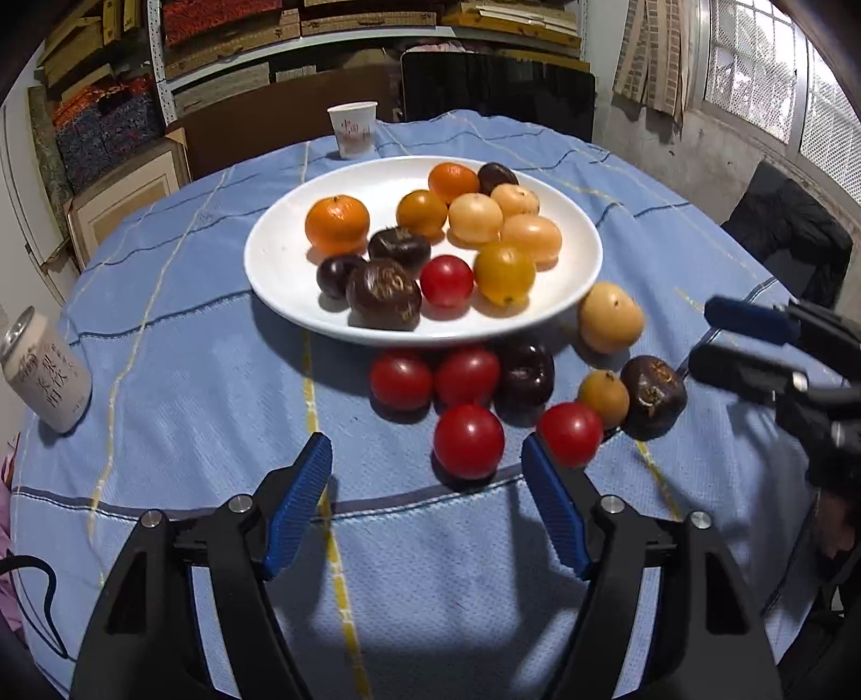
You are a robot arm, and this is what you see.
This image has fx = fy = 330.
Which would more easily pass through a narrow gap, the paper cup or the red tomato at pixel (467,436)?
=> the red tomato
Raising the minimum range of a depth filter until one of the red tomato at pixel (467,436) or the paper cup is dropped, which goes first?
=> the red tomato
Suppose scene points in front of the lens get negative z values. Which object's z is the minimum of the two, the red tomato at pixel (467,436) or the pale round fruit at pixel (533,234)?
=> the pale round fruit
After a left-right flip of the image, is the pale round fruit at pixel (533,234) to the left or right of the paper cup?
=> left
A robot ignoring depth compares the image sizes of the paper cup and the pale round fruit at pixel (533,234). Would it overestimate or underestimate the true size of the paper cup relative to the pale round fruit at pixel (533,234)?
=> underestimate
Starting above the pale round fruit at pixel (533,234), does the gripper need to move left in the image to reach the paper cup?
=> yes
